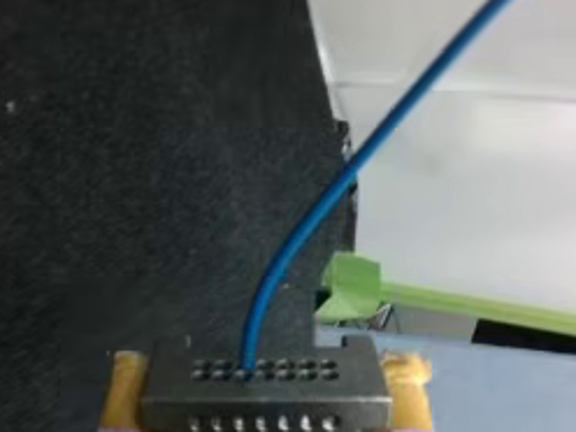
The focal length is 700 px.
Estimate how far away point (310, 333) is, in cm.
53.3
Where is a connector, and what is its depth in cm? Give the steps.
Pixel: (265, 386)
Edges: (142, 394), (389, 397)
Size in pixels = sqrt((389 - 142)^2 + (397 - 394)^2) = 247 px
True size ≈ 3.9 cm
Depth = focal length * true size / size in pixels = 700 * 3.9 / 247 = 11.1 cm
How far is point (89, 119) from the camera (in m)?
0.391
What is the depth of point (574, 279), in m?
0.546
